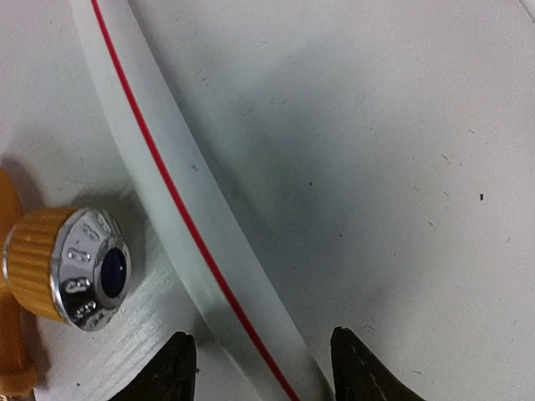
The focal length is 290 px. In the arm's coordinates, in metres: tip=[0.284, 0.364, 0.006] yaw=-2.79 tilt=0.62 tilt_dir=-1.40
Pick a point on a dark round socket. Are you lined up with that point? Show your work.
Dark round socket: pixel (114, 263)
Going straight down, the gripper lands at: (267, 344)
Error right in the image ≈ -0.050 m
Error up in the image ≈ 0.030 m
Image right, in the arm's axes = (cos(yaw), sin(yaw)) = (cos(-2.79), sin(-2.79)) = (-0.939, -0.344)
Image up, in the arm's axes = (-sin(yaw), cos(yaw)) = (0.344, -0.939)
Move = error right * image right + error up * image up = -0.050 * (-0.939, -0.344) + 0.030 * (0.344, -0.939) = (0.057, -0.011) m
New position = tip + move = (0.284, 0.364) + (0.057, -0.011) = (0.341, 0.353) m
Length of the move = sqrt(0.057^2 + (-0.011)^2) = 0.058 m
Lined up (within 0.02 m)? 0.058 >= 0.02, so no
